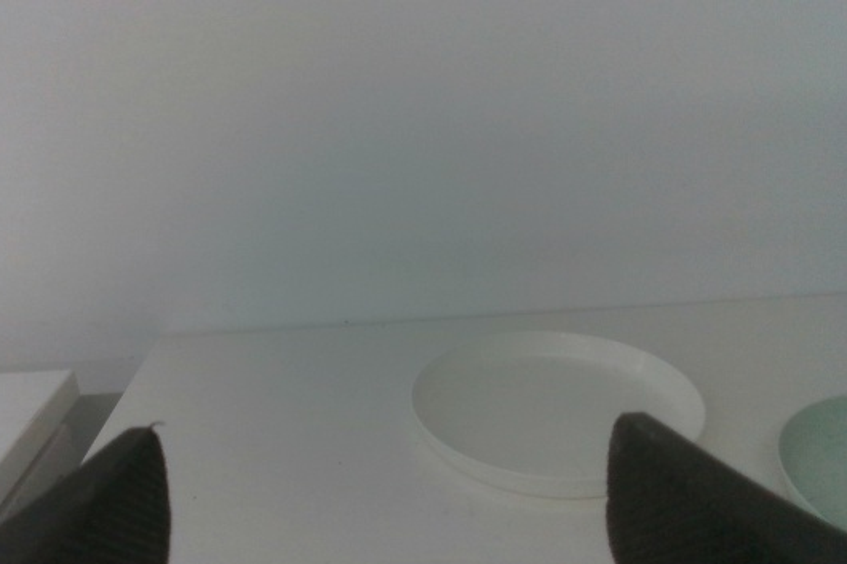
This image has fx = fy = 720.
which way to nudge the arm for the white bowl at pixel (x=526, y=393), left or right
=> right
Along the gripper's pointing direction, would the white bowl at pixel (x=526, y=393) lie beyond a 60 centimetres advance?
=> no
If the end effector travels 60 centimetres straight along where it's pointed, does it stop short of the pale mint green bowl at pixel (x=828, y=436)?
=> no
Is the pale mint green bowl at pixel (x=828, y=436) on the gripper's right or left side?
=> right
